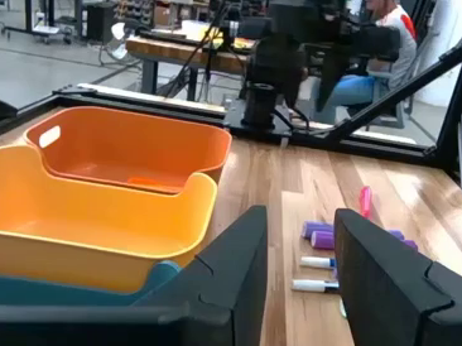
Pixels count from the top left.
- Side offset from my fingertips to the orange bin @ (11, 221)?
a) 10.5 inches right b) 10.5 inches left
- b
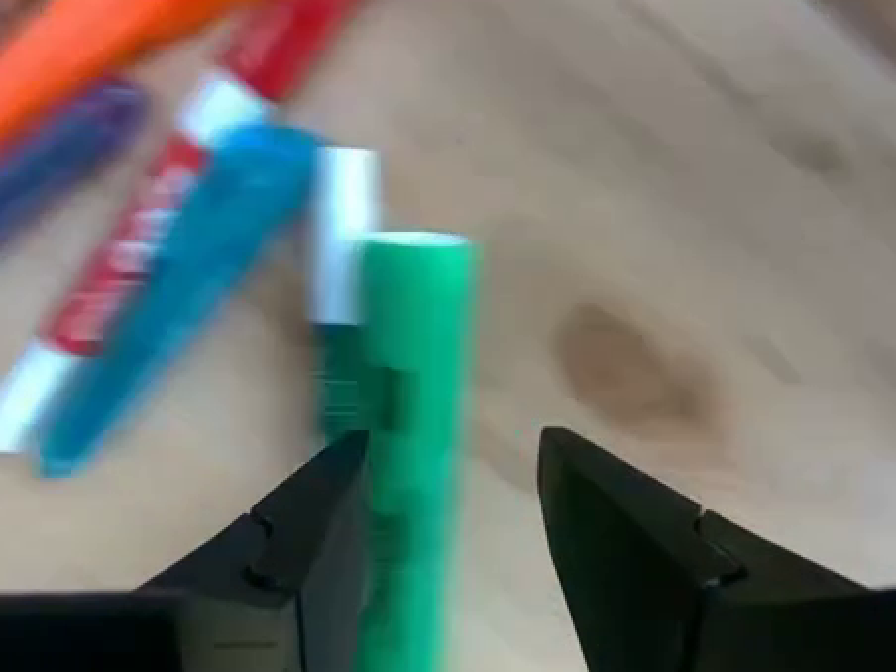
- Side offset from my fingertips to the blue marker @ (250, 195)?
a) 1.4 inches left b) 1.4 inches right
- a
